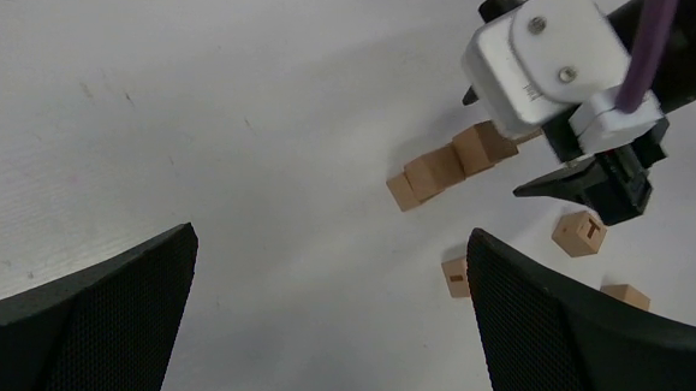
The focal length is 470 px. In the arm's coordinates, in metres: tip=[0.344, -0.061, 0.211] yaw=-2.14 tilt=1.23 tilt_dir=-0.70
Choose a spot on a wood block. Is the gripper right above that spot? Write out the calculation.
Wood block: pixel (435, 171)
Where the gripper would land: (241, 290)
Error right in the picture ≈ 0.126 m
Error up in the picture ≈ 0.085 m
Picture right, in the arm's axes = (cos(yaw), sin(yaw)) = (cos(-2.14), sin(-2.14)) = (-0.539, -0.842)
Picture up, in the arm's axes = (-sin(yaw), cos(yaw)) = (0.842, -0.539)
Move = error right · picture right + error up · picture up = 0.126 · (-0.539, -0.842) + 0.085 · (0.842, -0.539) = (0.004, -0.152) m
New position = tip + move = (0.344, -0.061) + (0.004, -0.152) = (0.348, -0.213) m
Length of the move = √(0.004² + (-0.152)²) = 0.152 m
Lined up (within 0.02 m)? 0.152 ≥ 0.02, so no
